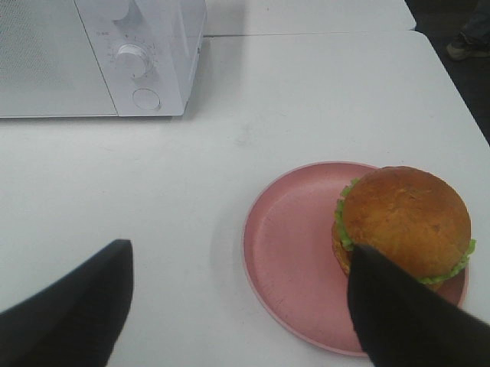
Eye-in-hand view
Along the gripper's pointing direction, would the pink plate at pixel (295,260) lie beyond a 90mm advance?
yes
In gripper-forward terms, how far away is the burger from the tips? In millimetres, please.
155mm
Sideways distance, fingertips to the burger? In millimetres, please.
right 124mm
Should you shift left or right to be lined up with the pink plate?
right
